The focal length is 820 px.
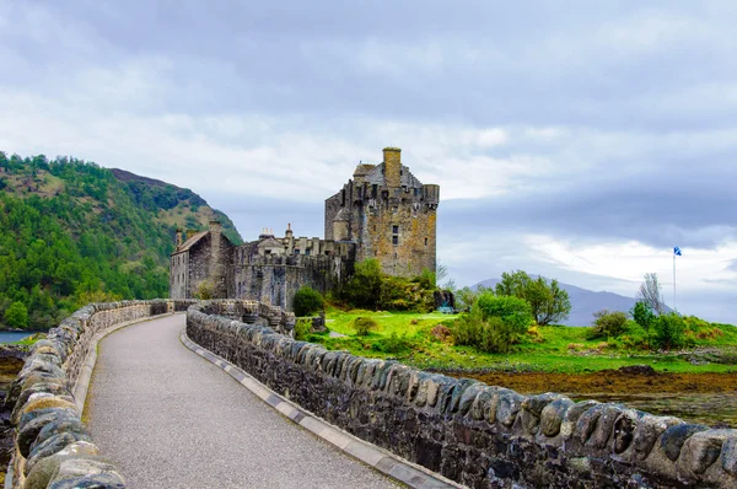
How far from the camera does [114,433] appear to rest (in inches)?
408

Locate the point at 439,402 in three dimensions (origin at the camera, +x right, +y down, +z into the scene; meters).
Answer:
(0.68, 1.51, 7.89)

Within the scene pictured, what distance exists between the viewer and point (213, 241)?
2908 inches

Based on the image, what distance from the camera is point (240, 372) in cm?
1619

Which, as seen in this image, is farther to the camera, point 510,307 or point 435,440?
point 510,307

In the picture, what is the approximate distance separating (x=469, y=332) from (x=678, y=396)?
54.9 ft

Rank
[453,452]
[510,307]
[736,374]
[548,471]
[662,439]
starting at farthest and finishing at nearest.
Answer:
[510,307]
[736,374]
[453,452]
[548,471]
[662,439]

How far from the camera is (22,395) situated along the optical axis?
7.57m

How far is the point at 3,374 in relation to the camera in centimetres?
3117

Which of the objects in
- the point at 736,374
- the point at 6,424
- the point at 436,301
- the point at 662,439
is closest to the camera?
the point at 662,439

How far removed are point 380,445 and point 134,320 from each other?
30.1m

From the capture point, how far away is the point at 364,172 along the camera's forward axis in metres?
76.2

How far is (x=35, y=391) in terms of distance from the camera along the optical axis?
7504 mm

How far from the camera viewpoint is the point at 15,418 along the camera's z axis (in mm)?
7324

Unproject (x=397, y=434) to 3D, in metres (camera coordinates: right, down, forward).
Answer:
(0.30, 2.00, 8.69)

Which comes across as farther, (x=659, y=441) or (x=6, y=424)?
(x=6, y=424)

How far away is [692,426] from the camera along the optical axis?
5.27 meters

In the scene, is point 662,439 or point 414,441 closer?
point 662,439

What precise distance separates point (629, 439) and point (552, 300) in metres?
58.3

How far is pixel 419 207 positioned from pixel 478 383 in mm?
64524

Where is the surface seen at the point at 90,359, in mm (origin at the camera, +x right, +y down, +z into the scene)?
(-6166, 2546, 18234)

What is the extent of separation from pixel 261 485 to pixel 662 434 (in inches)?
158

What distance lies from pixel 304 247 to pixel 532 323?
2101cm
